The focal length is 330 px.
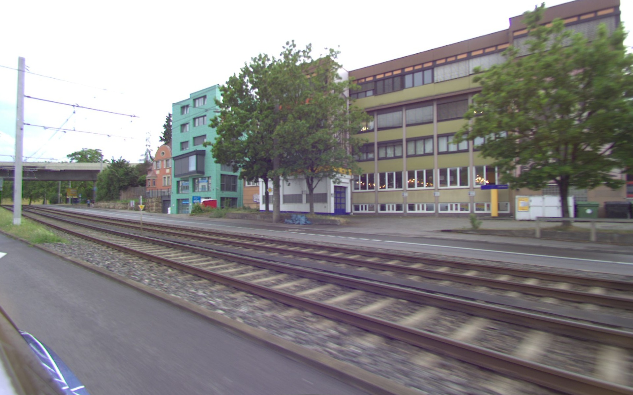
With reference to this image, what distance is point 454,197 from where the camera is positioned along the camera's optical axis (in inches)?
1223

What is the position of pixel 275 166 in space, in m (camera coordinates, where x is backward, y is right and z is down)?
(-27.98, -3.04, -2.47)

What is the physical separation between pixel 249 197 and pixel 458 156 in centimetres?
2753

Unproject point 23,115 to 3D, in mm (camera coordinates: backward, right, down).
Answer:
(-18555, -16244, -4439)

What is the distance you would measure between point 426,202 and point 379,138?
834cm

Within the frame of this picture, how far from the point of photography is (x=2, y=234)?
1536cm

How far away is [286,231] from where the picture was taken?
68.4 ft

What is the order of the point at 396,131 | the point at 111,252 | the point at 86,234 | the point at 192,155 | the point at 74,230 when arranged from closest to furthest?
the point at 111,252, the point at 86,234, the point at 74,230, the point at 396,131, the point at 192,155

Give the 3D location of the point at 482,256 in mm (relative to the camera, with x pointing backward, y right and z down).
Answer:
(-9791, 5078, 1746)

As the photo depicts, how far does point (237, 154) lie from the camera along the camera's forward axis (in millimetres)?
26355

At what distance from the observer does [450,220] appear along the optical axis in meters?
27.0

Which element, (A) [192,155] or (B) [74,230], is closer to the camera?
(B) [74,230]

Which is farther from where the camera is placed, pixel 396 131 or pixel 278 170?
pixel 396 131

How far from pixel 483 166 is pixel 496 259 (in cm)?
2349

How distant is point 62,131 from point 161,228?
828 centimetres

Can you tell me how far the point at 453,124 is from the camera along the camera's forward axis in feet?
103

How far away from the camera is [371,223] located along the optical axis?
25.7 meters

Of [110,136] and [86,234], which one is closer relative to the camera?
[86,234]

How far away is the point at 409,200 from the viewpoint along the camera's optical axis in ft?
110

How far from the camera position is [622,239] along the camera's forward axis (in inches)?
525

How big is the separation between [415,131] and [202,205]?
2663cm

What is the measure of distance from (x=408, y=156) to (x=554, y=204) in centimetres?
1315

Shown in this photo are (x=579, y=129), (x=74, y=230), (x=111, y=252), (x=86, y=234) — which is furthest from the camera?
(x=74, y=230)
